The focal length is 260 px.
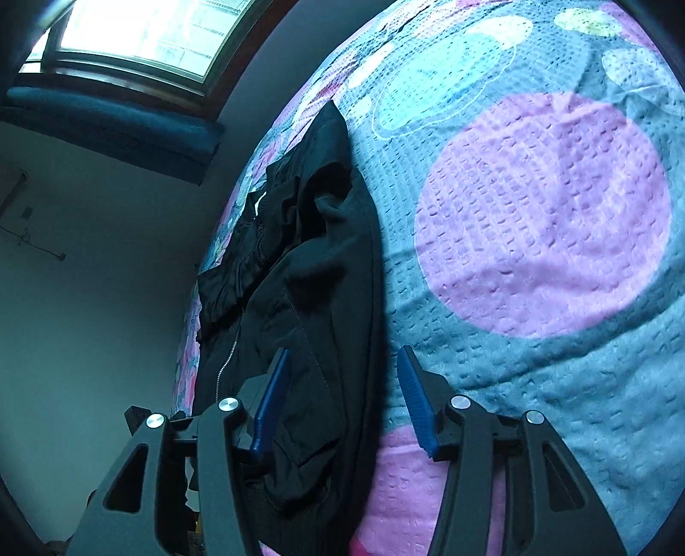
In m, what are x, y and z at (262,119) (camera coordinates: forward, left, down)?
(0.775, 0.297, -0.616)

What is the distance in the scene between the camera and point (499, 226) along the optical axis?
9.6 cm

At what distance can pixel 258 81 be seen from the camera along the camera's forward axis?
25.27 inches

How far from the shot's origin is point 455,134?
5.15 inches

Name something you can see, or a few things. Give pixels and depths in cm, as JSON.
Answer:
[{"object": "jacket", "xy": [308, 308], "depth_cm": 17.7}]

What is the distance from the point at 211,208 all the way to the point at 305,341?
1.19m

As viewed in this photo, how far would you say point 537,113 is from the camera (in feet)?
0.27

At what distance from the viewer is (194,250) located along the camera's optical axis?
131.1 cm

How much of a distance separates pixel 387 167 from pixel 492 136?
0.09 m

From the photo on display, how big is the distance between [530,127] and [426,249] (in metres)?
0.09

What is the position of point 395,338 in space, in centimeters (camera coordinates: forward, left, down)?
(12.3, -2.4, 2.3)

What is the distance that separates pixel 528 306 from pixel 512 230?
3.3 centimetres

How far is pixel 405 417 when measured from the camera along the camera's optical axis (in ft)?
0.34

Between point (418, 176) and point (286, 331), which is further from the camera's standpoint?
point (286, 331)

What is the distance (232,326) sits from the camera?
0.34 m

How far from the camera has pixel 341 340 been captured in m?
0.14

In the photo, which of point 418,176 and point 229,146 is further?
point 229,146

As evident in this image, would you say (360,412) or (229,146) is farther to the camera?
(229,146)
